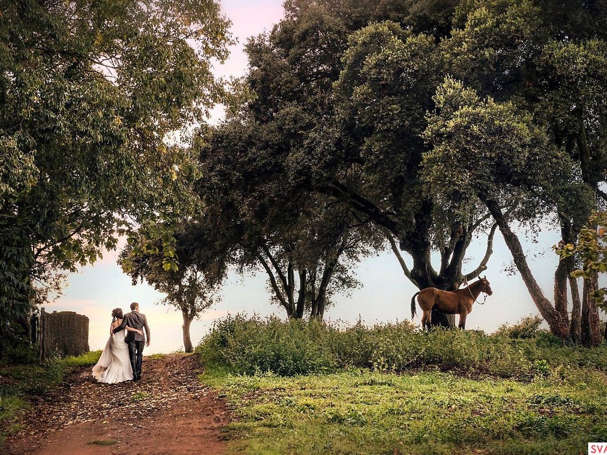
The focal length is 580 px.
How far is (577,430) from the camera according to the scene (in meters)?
9.50

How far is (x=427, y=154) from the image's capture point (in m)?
18.8

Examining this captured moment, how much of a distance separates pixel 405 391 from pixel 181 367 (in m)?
8.52

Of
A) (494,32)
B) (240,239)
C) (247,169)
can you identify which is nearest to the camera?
(494,32)

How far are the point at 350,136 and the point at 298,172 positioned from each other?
8.03 feet

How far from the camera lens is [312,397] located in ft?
38.5

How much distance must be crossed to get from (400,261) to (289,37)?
12105 millimetres

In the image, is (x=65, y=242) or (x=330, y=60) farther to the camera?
(x=330, y=60)

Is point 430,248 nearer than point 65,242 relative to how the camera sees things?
No

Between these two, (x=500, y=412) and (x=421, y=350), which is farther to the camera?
(x=421, y=350)

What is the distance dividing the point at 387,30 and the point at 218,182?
862cm

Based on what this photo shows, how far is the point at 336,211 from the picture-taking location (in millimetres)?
26587

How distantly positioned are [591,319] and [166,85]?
1661 cm

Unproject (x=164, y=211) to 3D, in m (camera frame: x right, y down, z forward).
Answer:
(-3.76, -0.44, 15.71)

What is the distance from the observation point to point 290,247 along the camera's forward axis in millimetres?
29519

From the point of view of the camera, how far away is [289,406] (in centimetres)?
1125

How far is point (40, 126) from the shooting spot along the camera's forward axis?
1234 centimetres

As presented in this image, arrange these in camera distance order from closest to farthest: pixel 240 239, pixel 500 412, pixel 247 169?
1. pixel 500 412
2. pixel 247 169
3. pixel 240 239

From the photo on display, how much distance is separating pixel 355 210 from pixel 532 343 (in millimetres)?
10447

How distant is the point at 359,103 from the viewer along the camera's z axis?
67.7ft

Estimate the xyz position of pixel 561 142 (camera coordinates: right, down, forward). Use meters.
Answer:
(9.54, -3.14, 21.46)

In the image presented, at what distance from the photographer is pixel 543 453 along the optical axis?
8.63m

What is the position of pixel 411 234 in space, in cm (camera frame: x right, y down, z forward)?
(440, 29, 2382)
